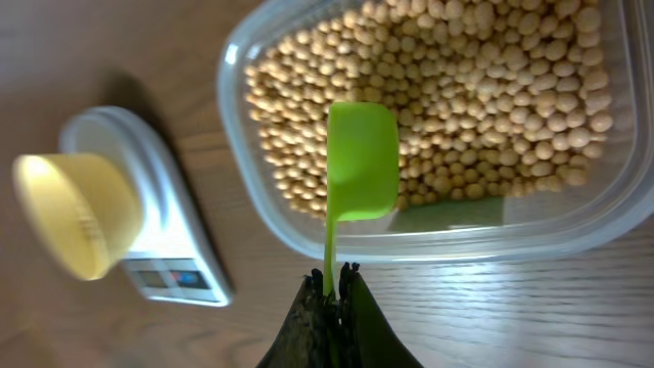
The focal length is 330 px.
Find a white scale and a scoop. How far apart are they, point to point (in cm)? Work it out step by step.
White scale: at (174, 269), depth ≈ 34.1 cm
Scoop: at (362, 129), depth ≈ 10.9 cm
Offset across the image ≈ 19.9 cm
Depth offset = 34.1 − 10.9 = 23.2 cm
Distance = √(offset across the image² + depth offset²) = √(19.9² + 23.2²) = 30.6 cm
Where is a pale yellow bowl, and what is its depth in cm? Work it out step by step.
Location: (78, 198)
Opposite edges: (48, 155), (117, 261)
Size in the image = √((117 − 48)² + (261 − 155)²) = 126 px
True size ≈ 10.0 cm
Depth = focal length × true size / size in the image = 330 × 10.0 / 126 = 26.2 cm
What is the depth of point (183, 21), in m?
0.253
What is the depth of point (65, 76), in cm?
36.2
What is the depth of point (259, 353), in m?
0.350
